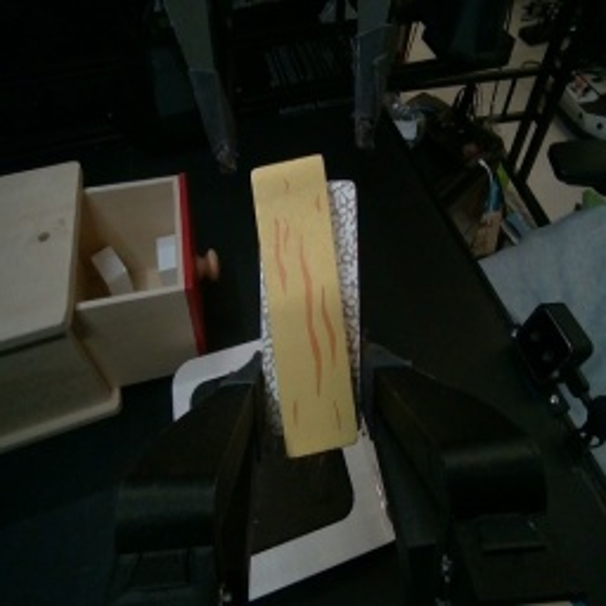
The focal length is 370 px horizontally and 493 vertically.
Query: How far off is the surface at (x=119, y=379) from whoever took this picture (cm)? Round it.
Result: 33 centimetres
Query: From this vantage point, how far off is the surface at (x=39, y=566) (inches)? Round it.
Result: 11 inches
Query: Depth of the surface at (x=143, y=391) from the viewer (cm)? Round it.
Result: 35 centimetres
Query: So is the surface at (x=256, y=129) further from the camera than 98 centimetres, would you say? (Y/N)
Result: N
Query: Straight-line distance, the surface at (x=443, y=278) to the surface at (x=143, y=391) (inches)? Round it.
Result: 13 inches
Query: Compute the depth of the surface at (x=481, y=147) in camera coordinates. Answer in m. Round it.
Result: 1.01 metres
